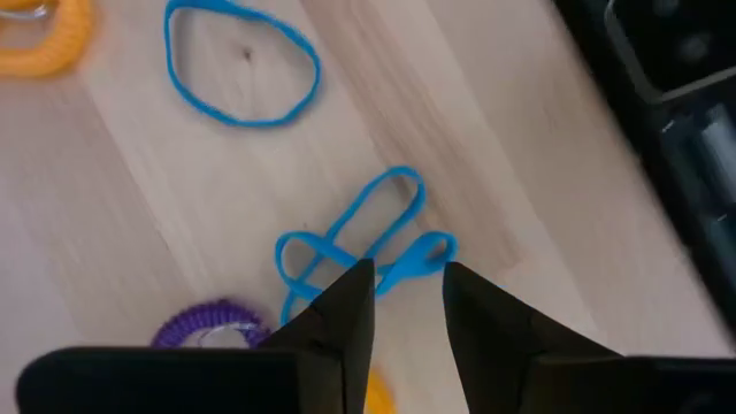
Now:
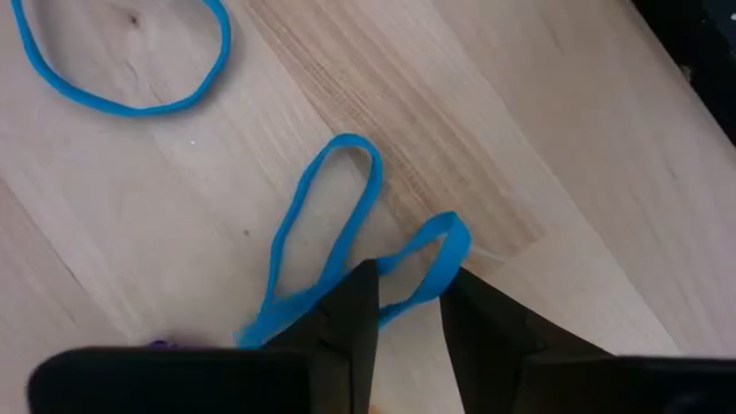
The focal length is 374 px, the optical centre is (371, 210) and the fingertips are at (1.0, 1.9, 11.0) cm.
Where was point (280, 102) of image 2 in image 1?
[348, 134]
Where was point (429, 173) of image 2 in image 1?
[450, 203]
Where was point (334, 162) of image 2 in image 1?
[384, 185]
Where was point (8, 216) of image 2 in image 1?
[122, 187]
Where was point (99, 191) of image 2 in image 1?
[197, 178]
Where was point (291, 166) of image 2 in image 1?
[349, 182]
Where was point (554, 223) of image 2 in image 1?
[534, 252]
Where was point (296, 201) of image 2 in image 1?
[349, 209]
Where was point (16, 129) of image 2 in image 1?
[143, 122]
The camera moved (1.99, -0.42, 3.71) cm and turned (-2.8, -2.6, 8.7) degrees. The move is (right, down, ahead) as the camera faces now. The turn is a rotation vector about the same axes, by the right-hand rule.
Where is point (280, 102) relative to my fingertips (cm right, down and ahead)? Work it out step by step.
In image 1: (348, 134)
Lens distortion: small
Without the rotation = (348, 134) rotated by (2.8, 2.6, -8.7) degrees = (352, 118)
Disparity in x = 352 - 280 = 72 px
Pixels from centre = 352 - 371 = -19 px
Depth = (focal length * move right - pixels from centre * move ahead) / disparity = (374 * 1.99 - (-19) * 3.71) / 72 = (744.26 - (-70.49)) / 72 = 814.75 / 72 = 11.3 cm
Right of the camera = (x - centre x) * depth / focal length = (280 - 371) * 11.3 / 374 = -2.7 cm
Down from the camera = (y - centre y) * depth / focal length = (102 - 210) * 11.3 / 374 = -3.3 cm
From the fingertips = (right, down, depth) - fingertips = (-2.7, -3.3, 11.3) - (1.0, 1.9, 11.0) = (-3.7, -5.2, 0.3) cm
Is that point where the fingertips would close? no
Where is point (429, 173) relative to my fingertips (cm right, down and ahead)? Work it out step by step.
In image 1: (450, 203)
Lens distortion: small
Without the rotation = (450, 203) rotated by (2.8, 2.6, -8.7) degrees = (465, 171)
Disparity in x = 465 - 429 = 36 px
Pixels from centre = 465 - 371 = 94 px
Depth = (focal length * move right - pixels from centre * move ahead) / disparity = (374 * 1.99 - 94 * 3.71) / 36 = (744.26 - 348.74) / 36 = 395.52 / 36 = 11.0 cm
Right of the camera = (x - centre x) * depth / focal length = (429 - 371) * 11.0 / 374 = 1.7 cm
Down from the camera = (y - centre y) * depth / focal length = (173 - 210) * 11.0 / 374 = -1.1 cm
From the fingertips = (right, down, depth) - fingertips = (1.7, -1.1, 11.0) - (1.0, 1.9, 11.0) = (0.7, -3.0, 0.0) cm
Is that point where the fingertips would close? no
